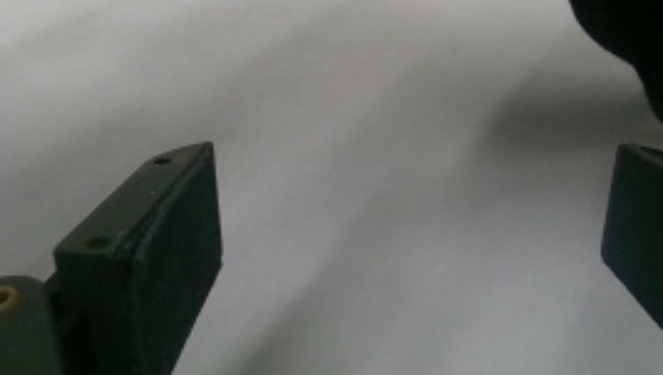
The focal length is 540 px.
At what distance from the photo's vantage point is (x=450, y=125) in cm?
20.6

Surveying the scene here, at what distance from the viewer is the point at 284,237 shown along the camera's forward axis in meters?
0.16

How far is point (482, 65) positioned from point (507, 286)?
0.355 feet

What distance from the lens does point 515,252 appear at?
0.573ft

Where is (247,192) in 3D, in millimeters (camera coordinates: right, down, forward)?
(-26, 1, 171)

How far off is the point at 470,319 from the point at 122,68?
0.15 m

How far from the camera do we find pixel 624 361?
0.514 ft

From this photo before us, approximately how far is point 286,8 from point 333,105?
6.1cm

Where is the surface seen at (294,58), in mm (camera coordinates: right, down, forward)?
(-15, -51, 214)

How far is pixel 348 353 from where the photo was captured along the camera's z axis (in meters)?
0.14

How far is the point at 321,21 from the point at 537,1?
0.407 ft

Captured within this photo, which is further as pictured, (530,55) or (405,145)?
(530,55)

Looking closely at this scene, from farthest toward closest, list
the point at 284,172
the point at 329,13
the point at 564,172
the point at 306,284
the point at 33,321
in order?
the point at 329,13
the point at 564,172
the point at 284,172
the point at 306,284
the point at 33,321

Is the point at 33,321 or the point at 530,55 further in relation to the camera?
the point at 530,55

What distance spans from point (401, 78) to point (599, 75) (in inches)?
3.94

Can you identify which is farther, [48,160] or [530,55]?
[530,55]

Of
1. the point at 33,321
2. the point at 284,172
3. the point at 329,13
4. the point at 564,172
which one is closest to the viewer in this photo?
the point at 33,321

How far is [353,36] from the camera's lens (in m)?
0.23

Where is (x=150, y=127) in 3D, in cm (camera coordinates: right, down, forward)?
(-6.0, -2.0, 18.0)

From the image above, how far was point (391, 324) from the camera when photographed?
5.99 inches

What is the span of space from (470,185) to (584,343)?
0.205 feet

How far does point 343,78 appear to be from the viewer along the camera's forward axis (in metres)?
0.21

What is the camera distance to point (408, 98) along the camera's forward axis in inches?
8.31
